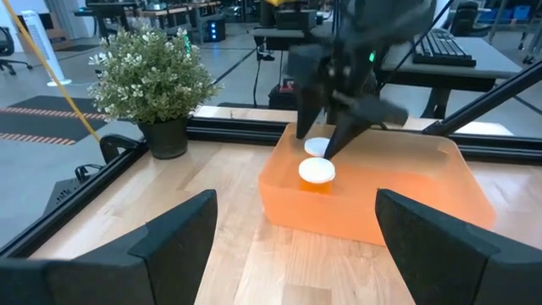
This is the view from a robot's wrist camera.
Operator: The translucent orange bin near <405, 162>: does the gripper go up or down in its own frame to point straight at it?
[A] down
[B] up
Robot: [A] down
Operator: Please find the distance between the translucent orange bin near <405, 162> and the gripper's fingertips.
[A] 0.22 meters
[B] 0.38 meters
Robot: [B] 0.38 meters
